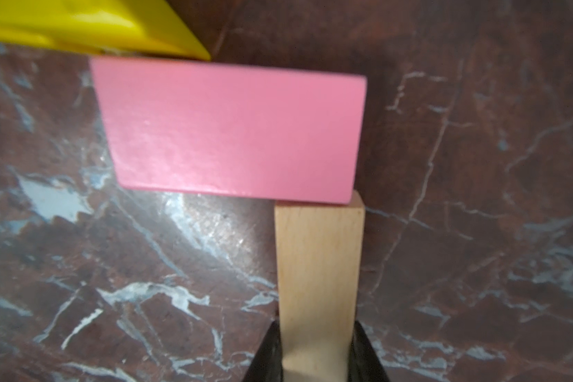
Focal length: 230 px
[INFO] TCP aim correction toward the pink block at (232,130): 20 mm left, 76 mm up
